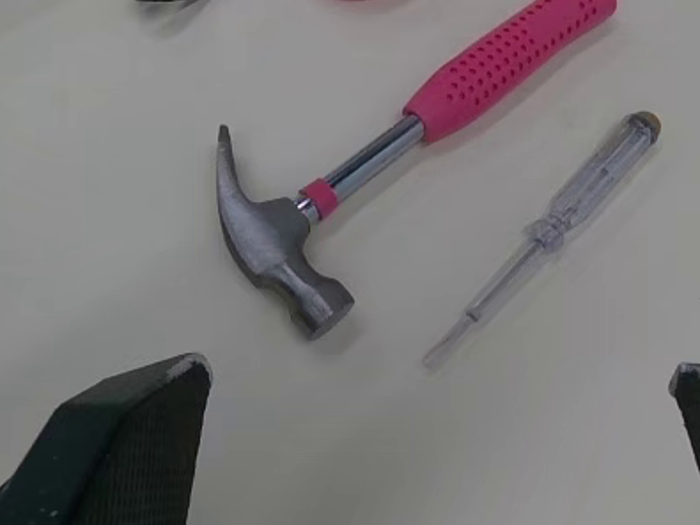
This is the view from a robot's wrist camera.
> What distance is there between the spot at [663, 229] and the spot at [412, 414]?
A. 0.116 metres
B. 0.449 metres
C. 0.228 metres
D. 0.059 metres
A. 0.116 metres
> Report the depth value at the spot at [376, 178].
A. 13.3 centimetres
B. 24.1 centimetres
B. 24.1 centimetres
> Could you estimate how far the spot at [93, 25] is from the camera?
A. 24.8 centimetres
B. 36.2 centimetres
A. 24.8 centimetres
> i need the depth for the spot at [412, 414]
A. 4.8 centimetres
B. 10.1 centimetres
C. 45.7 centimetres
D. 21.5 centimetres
D. 21.5 centimetres
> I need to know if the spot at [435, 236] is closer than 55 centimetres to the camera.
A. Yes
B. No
A. Yes
